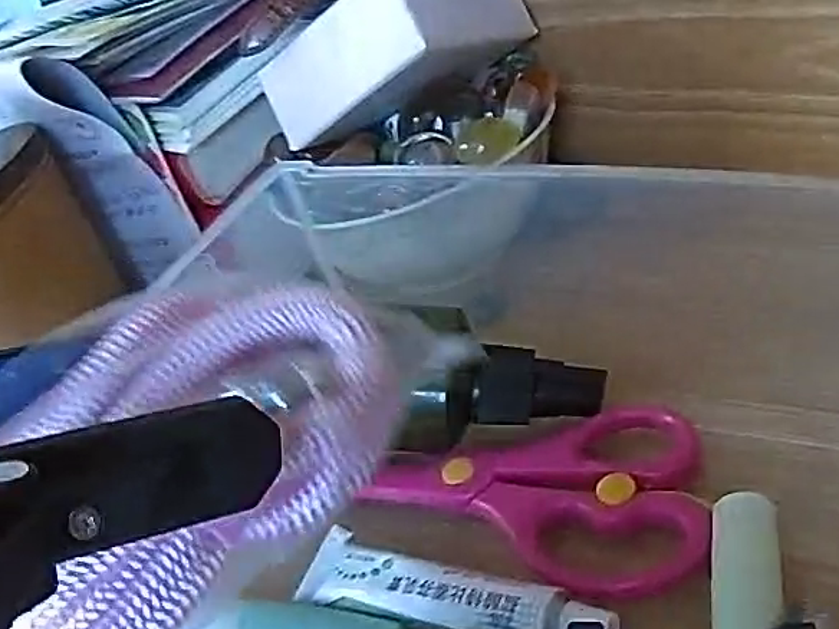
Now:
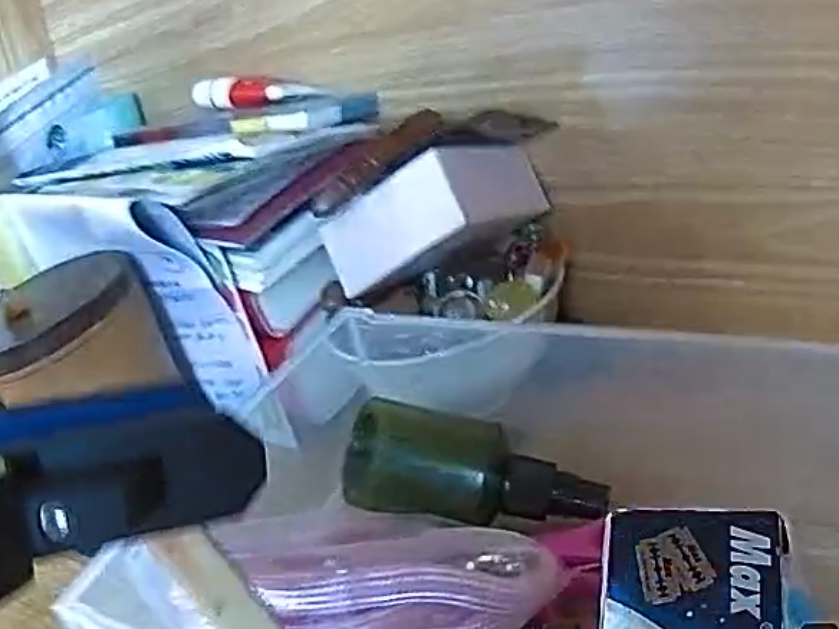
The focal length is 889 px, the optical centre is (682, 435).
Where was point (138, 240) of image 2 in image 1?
[46, 108]
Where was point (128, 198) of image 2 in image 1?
[23, 58]
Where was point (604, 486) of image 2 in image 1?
[599, 373]
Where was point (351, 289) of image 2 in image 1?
[296, 141]
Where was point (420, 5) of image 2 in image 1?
out of view
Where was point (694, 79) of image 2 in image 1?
out of view
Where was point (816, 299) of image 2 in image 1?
out of view
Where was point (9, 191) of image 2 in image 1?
out of view
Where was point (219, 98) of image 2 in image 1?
out of view
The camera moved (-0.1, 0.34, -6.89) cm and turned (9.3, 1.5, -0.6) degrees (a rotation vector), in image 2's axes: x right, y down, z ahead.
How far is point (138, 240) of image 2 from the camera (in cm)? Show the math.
Same point in image 1: (46, 108)
Lens distortion: too large to triangulate
Depth by eye ≈ 31.4 cm
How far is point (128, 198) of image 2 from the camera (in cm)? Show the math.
Same point in image 1: (23, 58)
Lens distortion: too large to triangulate
Depth by eye ≈ 28.5 cm
